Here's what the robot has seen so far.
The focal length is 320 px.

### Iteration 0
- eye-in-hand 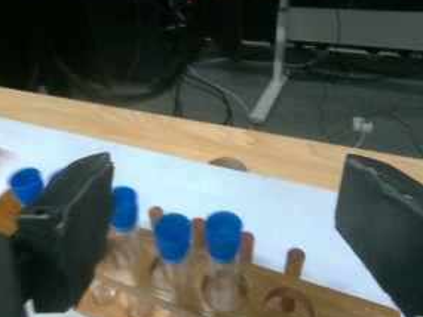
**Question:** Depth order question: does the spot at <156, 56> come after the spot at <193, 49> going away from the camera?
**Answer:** Nope.

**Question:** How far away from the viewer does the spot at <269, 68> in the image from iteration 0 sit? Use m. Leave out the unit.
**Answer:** 1.89


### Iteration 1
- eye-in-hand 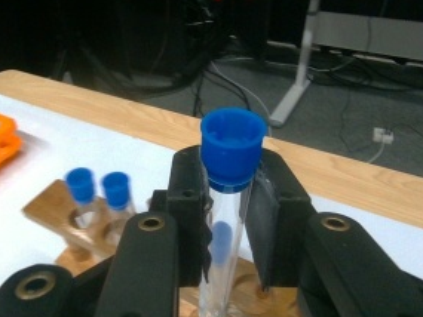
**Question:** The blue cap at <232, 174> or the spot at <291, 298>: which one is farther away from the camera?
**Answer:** spot at <291, 298>

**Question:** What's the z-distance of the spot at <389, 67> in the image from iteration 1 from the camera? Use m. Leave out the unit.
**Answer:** 1.88


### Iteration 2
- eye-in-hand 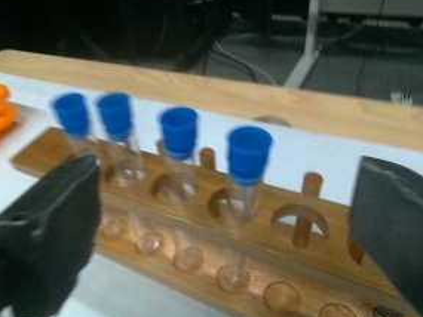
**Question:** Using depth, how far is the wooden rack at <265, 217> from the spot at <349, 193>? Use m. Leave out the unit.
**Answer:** 0.14

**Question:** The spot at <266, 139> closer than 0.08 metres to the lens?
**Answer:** Nope.

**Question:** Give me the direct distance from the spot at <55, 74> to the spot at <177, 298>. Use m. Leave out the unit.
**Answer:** 0.43

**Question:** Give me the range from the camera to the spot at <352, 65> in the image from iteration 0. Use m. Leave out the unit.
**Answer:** 1.83

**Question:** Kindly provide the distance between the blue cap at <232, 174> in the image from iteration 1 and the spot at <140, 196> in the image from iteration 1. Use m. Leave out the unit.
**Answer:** 0.28

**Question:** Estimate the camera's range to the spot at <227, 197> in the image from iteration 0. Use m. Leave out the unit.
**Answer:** 0.31

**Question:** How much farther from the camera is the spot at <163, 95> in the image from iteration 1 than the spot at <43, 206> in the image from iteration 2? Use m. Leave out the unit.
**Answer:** 1.66

